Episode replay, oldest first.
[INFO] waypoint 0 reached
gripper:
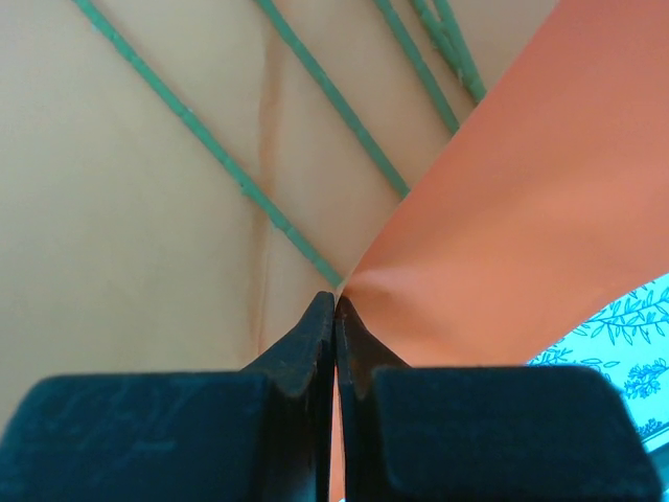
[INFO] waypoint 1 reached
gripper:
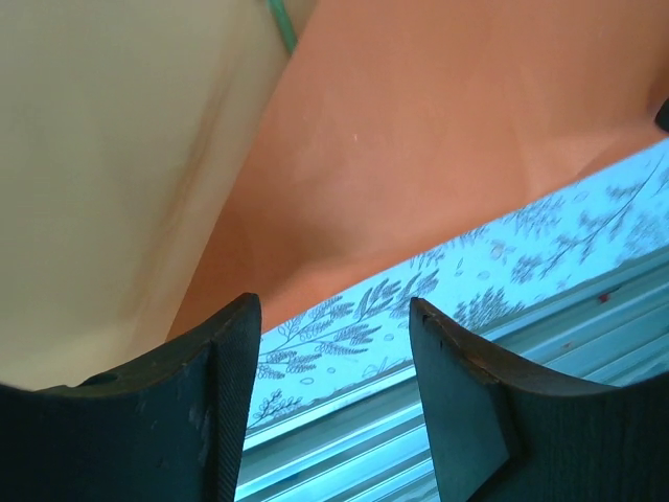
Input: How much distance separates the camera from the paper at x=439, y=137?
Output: 19.1 centimeters.
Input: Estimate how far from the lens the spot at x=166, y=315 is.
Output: 16.9 centimeters.
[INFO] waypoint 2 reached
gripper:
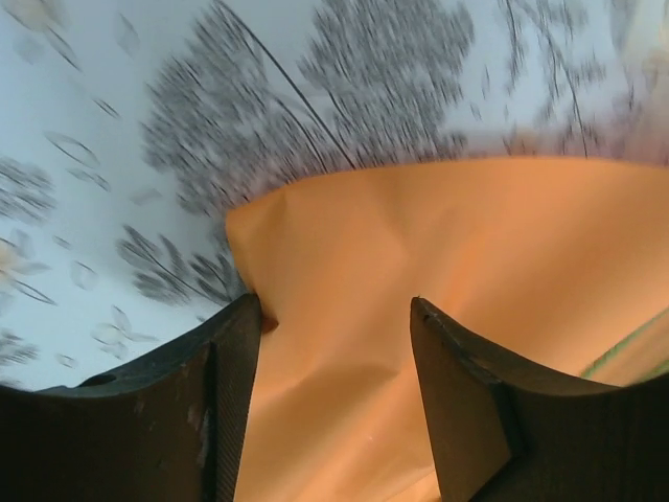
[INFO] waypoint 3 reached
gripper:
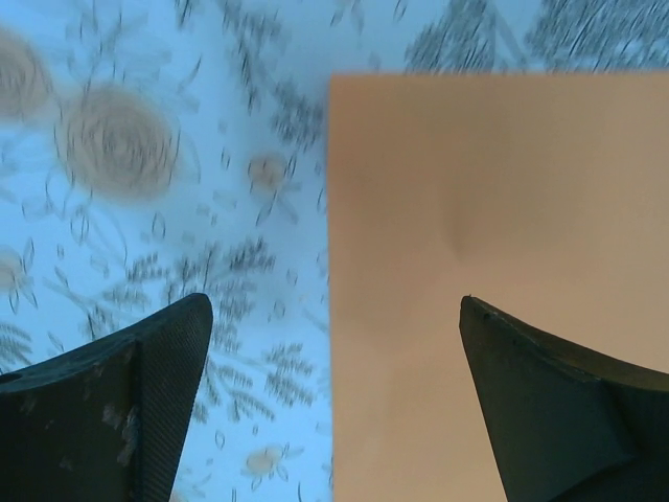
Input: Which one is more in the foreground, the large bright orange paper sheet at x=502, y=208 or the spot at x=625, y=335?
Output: The large bright orange paper sheet at x=502, y=208.
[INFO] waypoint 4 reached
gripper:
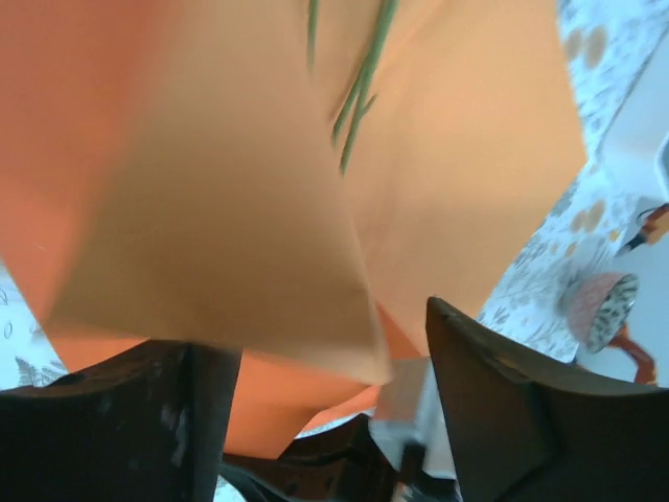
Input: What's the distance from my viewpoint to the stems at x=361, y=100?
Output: 26.9 centimeters.
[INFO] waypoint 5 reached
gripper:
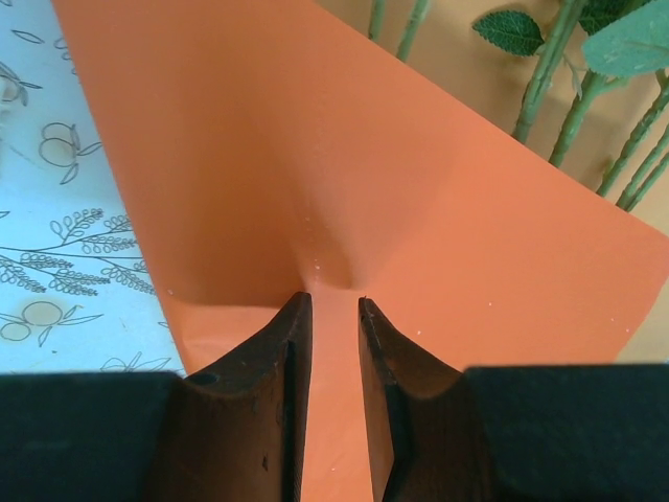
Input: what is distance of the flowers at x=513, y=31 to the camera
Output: 16.3 centimeters.
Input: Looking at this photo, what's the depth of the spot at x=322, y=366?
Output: 18.5 centimeters.
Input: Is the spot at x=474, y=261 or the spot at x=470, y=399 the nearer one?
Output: The spot at x=470, y=399.
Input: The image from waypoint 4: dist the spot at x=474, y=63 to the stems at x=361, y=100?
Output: 11.2 centimeters.
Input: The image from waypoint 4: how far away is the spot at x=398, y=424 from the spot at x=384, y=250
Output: 18.9 centimeters.
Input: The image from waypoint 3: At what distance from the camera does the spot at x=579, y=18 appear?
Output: 13.9 centimeters.
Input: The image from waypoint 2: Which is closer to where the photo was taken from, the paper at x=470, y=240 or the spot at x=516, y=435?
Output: The spot at x=516, y=435.
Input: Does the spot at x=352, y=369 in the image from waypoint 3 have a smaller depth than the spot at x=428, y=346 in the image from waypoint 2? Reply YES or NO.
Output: NO.
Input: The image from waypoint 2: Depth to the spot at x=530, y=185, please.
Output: 17.7 centimeters.
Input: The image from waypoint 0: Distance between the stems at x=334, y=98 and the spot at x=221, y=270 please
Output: 8.5 centimeters.
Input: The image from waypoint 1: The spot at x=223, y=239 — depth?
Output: 16.9 centimeters.
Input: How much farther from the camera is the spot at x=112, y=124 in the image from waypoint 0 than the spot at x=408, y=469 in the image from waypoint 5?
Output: 10.0 centimeters.
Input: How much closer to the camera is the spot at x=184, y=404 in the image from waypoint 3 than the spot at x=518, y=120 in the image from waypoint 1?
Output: 8.2 centimeters.
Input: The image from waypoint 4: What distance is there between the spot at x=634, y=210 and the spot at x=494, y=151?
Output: 37.5 centimeters.
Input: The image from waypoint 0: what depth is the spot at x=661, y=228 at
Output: 16.7 centimeters.
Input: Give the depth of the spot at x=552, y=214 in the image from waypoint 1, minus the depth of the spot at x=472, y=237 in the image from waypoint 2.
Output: 5.2 centimeters.
